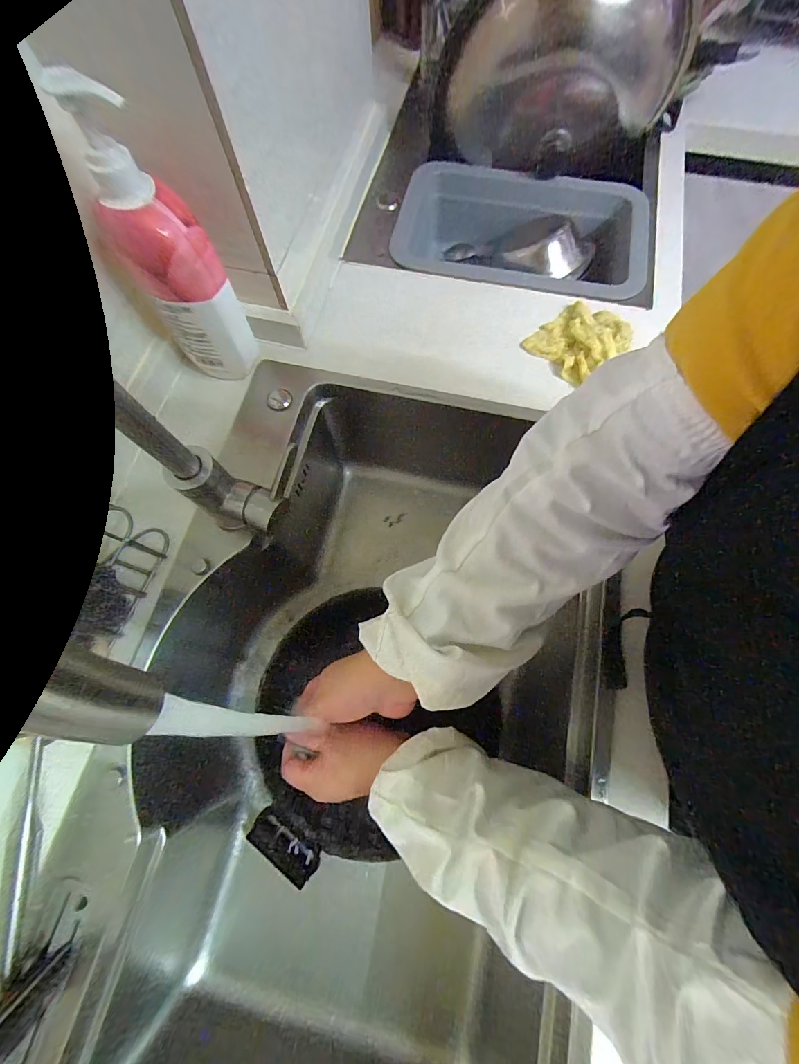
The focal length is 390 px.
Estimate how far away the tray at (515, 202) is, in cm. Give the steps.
Endpoints: (399, 213), (649, 248)
Real span ~ 41.8 cm
Apparent span = sqrt((649 - 399)**2 + (248 - 213)**2) = 252 px
Distance from the camera = focal length * real span / apparent span = 390 * 41.8 / 252 = 64.7 cm
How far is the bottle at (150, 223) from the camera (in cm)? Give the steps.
Endpoints: (49, 67), (243, 379)
Real span ~ 37.2 cm
Apparent span = sqrt((243 - 49)**2 + (379 - 67)**2) = 367 px
Distance from the camera = focal length * real span / apparent span = 390 * 37.2 / 367 = 39.5 cm
